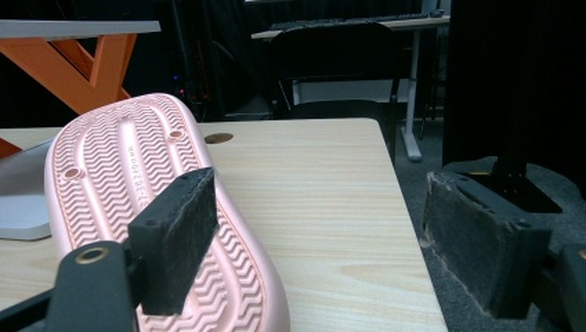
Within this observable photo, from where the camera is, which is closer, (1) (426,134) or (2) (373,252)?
(2) (373,252)

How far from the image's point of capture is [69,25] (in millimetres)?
278

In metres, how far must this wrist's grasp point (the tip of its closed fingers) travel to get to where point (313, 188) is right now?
0.194

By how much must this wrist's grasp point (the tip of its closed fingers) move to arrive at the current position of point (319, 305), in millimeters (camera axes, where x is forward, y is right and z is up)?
(68, 8, -77)

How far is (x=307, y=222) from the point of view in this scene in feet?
0.843

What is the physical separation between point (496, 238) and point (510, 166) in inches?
50.58

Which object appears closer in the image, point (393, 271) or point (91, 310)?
point (91, 310)

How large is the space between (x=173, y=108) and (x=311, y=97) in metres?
1.878

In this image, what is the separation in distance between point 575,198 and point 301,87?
4.999 feet

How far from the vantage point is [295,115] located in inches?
49.71

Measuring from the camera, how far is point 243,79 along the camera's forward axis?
7.348ft

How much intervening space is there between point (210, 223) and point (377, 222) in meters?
0.185

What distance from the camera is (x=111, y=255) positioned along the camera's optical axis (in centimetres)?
6.1

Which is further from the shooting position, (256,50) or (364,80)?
(256,50)

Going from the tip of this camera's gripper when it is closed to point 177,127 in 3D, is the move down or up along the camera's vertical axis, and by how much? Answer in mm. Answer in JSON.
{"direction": "up", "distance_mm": 35}

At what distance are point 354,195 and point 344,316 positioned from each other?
133 mm

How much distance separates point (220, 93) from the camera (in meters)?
1.774

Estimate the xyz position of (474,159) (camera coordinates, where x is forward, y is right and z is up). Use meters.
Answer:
(1.229, 0.750, 0.024)

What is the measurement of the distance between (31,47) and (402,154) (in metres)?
1.773

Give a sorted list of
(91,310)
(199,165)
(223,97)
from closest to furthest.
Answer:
(91,310)
(199,165)
(223,97)

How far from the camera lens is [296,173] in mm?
340

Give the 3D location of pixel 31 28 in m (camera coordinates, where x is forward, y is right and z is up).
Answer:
(0.243, -0.212, 0.111)

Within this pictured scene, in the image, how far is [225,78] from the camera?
2.193 meters

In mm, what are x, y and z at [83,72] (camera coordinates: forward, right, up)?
(434, -304, 135)

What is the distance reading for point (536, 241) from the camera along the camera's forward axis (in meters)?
0.061

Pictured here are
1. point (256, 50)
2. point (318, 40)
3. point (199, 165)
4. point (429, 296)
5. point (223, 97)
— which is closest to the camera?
point (429, 296)

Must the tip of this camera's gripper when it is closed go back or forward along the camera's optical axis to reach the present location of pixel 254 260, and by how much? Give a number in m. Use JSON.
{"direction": "forward", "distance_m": 0.043}
